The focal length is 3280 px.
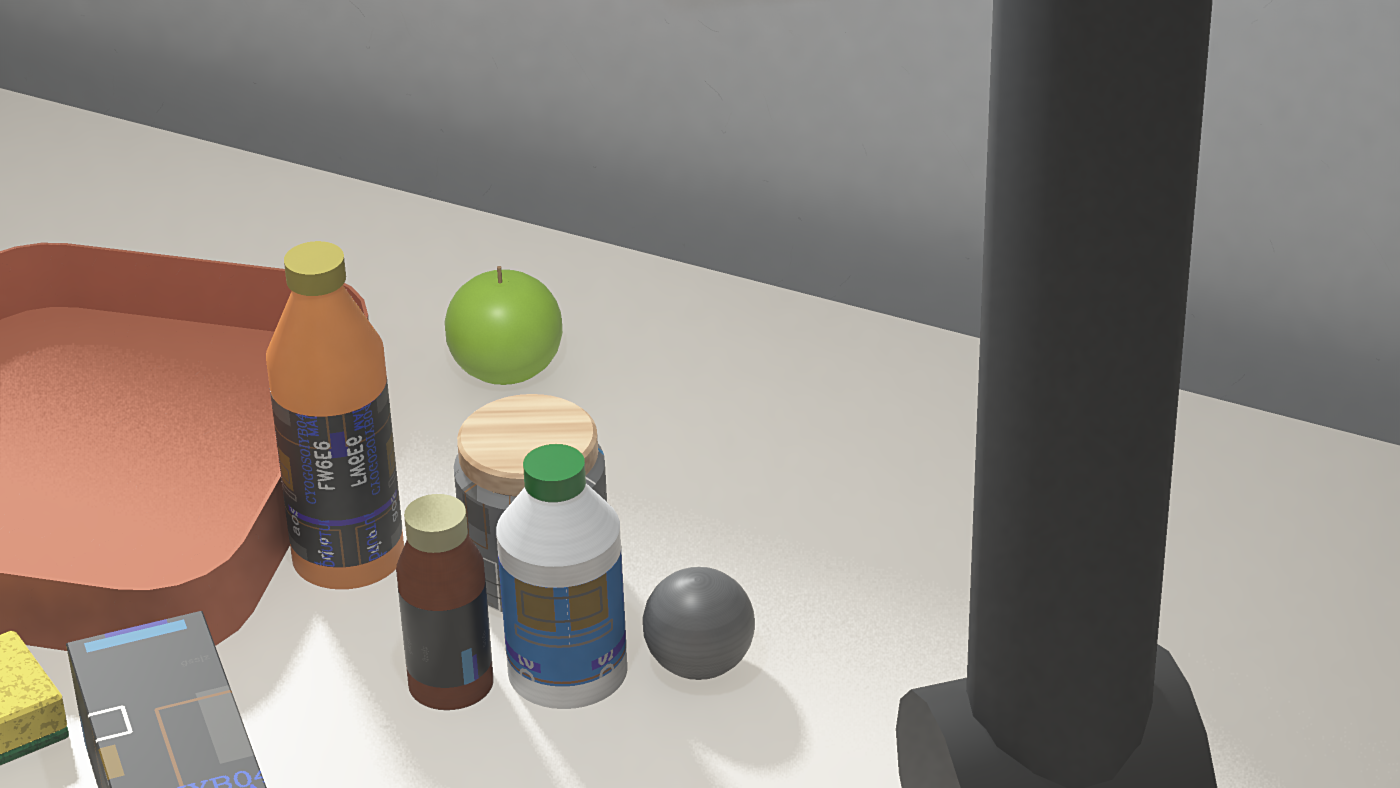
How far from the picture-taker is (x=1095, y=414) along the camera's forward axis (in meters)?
1.274

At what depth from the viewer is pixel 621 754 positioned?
1.615 m

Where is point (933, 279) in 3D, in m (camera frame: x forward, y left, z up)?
(1.973, -0.141, 0.069)

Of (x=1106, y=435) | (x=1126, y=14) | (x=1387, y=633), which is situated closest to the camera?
(x=1126, y=14)

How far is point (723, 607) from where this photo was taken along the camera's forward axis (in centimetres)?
162.7

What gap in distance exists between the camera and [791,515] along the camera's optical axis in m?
1.765

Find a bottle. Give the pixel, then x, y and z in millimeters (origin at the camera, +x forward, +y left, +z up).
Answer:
(333,428), at (1663, 186, -18)

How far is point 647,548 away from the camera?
1746mm

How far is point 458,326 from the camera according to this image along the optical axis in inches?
72.41

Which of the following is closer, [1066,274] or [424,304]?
[1066,274]

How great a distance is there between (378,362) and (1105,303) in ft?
1.731

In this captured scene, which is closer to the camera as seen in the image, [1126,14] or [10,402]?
[1126,14]

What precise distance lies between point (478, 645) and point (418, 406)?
0.846 feet

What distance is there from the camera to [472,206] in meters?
2.113

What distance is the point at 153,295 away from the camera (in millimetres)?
1920

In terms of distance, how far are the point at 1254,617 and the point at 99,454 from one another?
0.639 meters

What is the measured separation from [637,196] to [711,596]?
0.475 meters

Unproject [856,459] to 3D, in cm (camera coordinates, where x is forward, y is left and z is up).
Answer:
(180.4, -8.6, -3.6)
